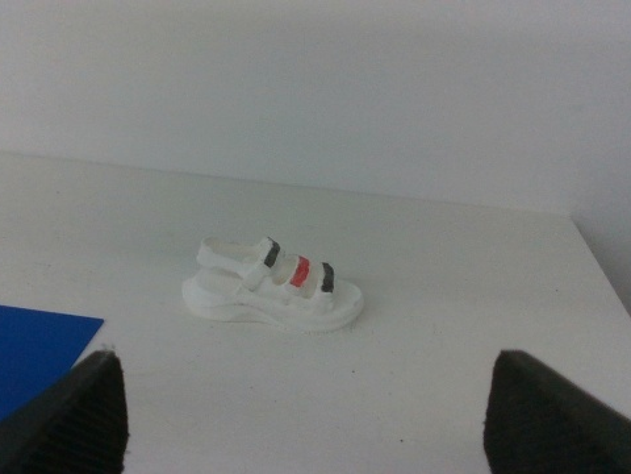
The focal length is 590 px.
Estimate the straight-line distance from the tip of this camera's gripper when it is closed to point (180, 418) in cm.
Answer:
23.7

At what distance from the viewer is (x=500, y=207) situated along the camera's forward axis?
0.66 meters

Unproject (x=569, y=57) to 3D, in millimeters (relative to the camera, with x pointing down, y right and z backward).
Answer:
(-171, 241, -591)

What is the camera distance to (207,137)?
643 millimetres

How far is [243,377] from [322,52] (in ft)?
1.18

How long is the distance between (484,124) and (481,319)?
0.804 ft

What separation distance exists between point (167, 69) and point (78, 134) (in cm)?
13.2

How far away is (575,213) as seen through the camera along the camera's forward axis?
65.7cm

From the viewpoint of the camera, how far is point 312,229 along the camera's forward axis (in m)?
0.56

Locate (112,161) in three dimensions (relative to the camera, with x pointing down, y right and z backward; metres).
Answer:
(-0.086, -0.231, -0.661)

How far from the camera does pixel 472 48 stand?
59.2 centimetres

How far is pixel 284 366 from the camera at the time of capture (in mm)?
382

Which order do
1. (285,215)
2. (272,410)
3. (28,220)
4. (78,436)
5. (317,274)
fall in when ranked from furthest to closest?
1. (285,215)
2. (28,220)
3. (317,274)
4. (272,410)
5. (78,436)

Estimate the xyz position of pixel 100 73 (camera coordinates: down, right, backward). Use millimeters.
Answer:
(-173, -227, -615)

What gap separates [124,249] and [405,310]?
0.24m

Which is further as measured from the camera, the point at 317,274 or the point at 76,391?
the point at 317,274

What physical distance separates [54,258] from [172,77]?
243mm

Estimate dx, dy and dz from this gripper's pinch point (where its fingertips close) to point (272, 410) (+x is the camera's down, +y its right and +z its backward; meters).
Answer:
(0.069, -0.023, -0.228)

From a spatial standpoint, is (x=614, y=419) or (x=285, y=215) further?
(x=285, y=215)

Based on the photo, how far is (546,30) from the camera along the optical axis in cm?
58.2

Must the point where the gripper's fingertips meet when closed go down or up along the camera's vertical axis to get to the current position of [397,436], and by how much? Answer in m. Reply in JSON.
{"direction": "down", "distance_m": 0.080}

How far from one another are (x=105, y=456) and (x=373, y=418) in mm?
269

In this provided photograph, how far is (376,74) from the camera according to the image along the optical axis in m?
0.61

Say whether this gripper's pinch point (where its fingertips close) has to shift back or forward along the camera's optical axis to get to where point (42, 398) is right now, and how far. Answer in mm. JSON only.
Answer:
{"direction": "back", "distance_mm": 27}

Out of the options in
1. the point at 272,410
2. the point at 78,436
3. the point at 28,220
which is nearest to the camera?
the point at 78,436

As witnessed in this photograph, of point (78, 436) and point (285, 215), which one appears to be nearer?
point (78, 436)

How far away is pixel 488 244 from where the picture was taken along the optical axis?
577mm
